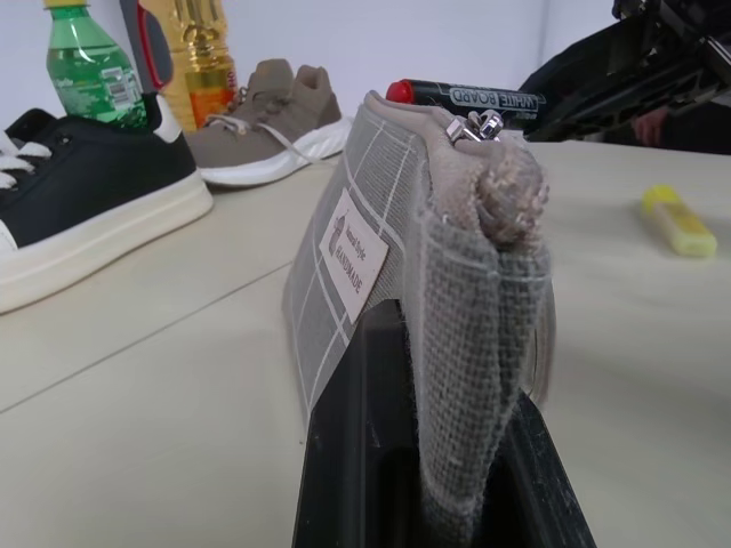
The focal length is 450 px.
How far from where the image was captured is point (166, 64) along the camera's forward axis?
0.52m

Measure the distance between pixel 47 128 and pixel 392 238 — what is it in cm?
31.9

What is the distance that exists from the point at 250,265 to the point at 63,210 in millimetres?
132

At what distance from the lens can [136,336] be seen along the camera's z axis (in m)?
0.26

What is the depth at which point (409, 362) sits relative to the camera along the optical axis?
0.07 meters

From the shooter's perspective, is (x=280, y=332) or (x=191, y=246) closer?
(x=280, y=332)

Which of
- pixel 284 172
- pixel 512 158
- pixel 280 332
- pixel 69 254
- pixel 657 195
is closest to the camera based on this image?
pixel 512 158

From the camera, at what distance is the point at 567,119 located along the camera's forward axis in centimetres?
19.7

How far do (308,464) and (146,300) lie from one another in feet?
0.88

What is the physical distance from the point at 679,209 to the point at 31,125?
1.641ft

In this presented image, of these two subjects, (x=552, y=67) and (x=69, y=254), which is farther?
(x=69, y=254)

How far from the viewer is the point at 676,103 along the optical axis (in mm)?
209

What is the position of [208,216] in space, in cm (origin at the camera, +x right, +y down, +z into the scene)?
(-14.5, -5.7, 41.9)

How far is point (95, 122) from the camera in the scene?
0.33 meters

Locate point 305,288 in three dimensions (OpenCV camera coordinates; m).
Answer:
(-0.024, 0.004, 0.182)

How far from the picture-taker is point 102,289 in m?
0.31

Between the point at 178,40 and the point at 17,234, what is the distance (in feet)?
1.04

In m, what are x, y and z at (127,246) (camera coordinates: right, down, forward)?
(-0.184, -0.024, 0.348)

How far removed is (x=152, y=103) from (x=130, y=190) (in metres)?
0.08

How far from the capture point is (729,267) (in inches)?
11.60

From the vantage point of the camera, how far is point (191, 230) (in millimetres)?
392

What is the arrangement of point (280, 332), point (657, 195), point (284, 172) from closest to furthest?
1. point (280, 332)
2. point (657, 195)
3. point (284, 172)
